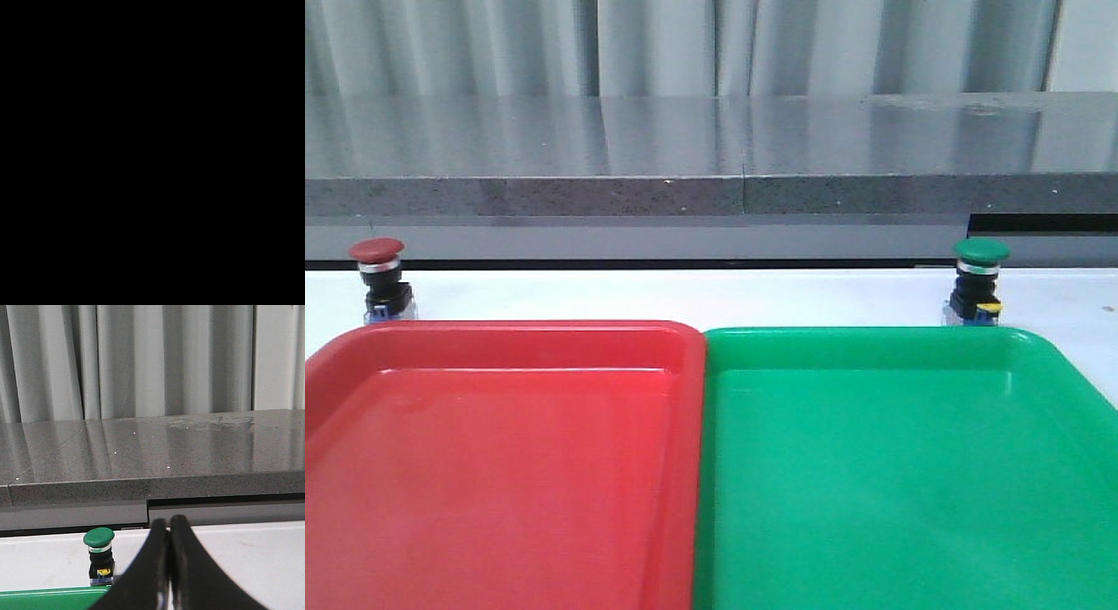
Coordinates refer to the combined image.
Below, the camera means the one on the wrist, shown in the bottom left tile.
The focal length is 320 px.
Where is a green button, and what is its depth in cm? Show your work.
Pixel: (100, 553)
Edges: (98, 528), (99, 584)
Apparent span = sqrt((99 - 98)^2 + (584 - 528)^2) = 56 px
True span ≈ 6.8 cm
Depth = focal length * true span / apparent span = 320 * 6.8 / 56 = 38.9 cm
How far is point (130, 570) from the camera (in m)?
0.079
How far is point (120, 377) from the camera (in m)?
1.116
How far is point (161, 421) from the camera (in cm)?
102.1
